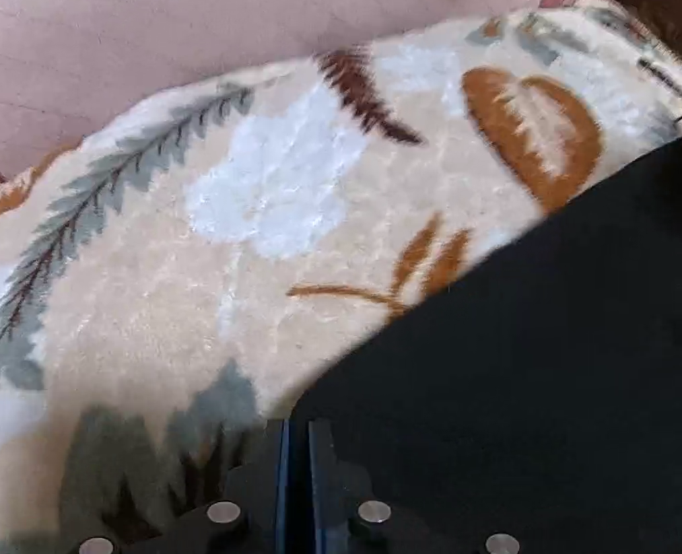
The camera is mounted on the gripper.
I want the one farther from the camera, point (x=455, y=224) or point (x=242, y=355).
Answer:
point (x=455, y=224)
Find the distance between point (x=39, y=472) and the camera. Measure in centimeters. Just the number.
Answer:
11.2
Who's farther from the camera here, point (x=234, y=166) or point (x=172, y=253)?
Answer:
point (x=234, y=166)
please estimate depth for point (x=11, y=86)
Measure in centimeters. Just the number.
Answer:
20.8
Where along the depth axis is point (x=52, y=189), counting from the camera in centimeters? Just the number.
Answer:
20.3
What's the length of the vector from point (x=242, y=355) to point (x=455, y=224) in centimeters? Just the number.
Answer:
11.2
